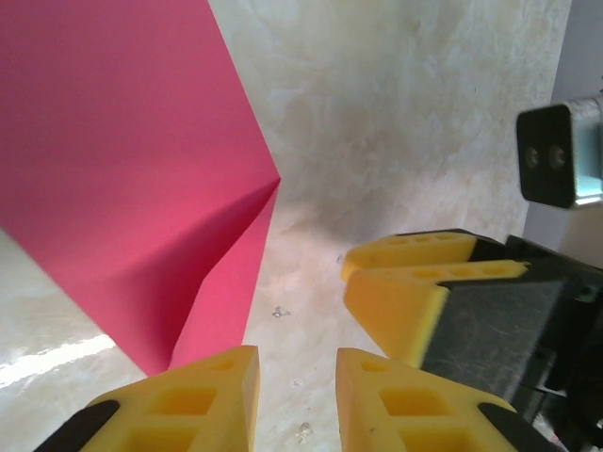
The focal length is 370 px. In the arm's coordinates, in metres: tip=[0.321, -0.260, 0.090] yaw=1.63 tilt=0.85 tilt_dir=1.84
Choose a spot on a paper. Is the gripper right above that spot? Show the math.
Paper: at (123, 169)
Going straight down, the gripper lands at: (153, 278)
Gap right in the picture: about -0.006 m
Gap up in the picture: about 0.042 m
Picture right, in the arm's axes = (cos(yaw), sin(yaw)) = (cos(1.63), sin(1.63)) = (-0.059, 0.998)
Picture up, in the arm's axes = (-sin(yaw), cos(yaw)) = (-0.998, -0.059)
Move = gap right * picture right + gap up * picture up = -0.006 * (-0.059, 0.998) + 0.042 * (-0.998, -0.059) = (-0.042, -0.008) m
Goal = tip + move = (0.321, -0.260) + (-0.042, -0.008) = (0.279, -0.268) m
Length of the move = sqrt((-0.042)^2 + (-0.008)^2) = 0.043 m
Lined up (within 0.02 m)? 0.043 >= 0.02, so no
